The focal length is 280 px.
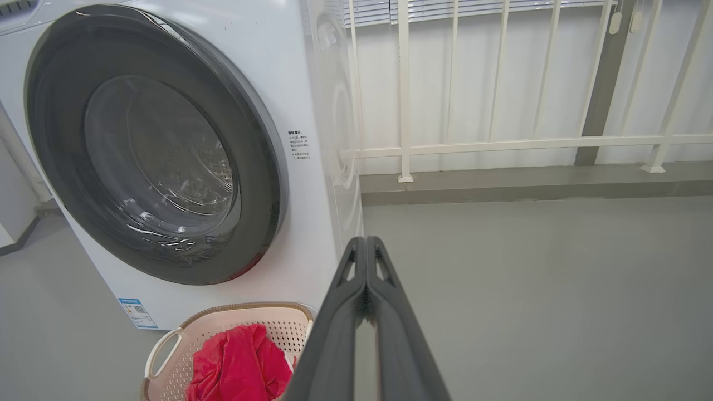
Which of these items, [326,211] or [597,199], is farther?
[597,199]

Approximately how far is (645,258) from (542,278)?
1.173 feet

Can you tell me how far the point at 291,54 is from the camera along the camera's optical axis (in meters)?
0.378

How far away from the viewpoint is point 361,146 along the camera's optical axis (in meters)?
1.431

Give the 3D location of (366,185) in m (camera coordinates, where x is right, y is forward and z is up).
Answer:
(0.065, 1.397, 0.185)

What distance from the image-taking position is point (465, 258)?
90.2cm

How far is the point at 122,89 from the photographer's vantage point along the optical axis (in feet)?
1.487

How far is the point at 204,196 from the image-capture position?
1.803 feet

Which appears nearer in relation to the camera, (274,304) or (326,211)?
(326,211)

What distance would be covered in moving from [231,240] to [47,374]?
2.108 ft

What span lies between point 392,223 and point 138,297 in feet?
2.858

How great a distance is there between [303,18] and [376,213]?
95.5cm

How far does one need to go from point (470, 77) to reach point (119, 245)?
1413mm

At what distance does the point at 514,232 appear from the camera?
1.010 metres

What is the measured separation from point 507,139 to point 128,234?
4.888ft

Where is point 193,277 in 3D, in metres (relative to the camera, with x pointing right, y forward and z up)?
(-0.323, 0.554, -0.112)

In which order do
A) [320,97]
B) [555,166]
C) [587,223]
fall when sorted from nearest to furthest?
[320,97], [587,223], [555,166]

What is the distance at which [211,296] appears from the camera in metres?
0.622

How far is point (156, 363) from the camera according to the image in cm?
67.6

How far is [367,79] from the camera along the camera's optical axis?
1.333 m

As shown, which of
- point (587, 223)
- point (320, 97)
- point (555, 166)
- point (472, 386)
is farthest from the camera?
point (555, 166)

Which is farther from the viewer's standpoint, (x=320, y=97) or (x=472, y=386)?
(x=472, y=386)

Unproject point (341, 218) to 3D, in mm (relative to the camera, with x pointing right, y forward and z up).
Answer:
(-27, 583, 8)
